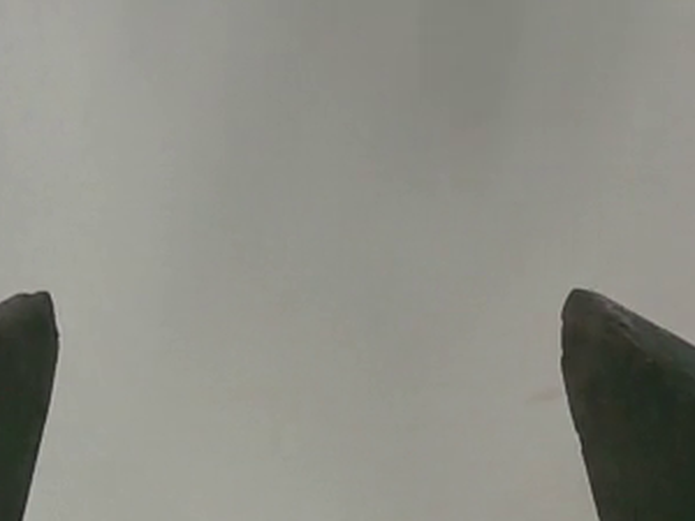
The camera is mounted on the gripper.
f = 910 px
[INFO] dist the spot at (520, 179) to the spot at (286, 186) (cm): 8.7
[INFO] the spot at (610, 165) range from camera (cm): 31.3
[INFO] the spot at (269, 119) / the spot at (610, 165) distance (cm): 12.4
